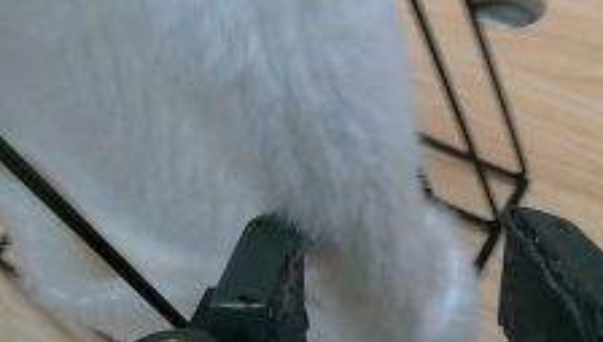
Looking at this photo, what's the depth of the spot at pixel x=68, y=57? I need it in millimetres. 124 mm
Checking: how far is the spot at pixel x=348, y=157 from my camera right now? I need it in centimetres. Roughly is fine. 11 cm
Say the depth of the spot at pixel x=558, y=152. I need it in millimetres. 276 mm
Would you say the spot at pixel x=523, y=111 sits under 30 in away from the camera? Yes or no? Yes
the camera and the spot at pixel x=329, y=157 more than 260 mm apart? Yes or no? No
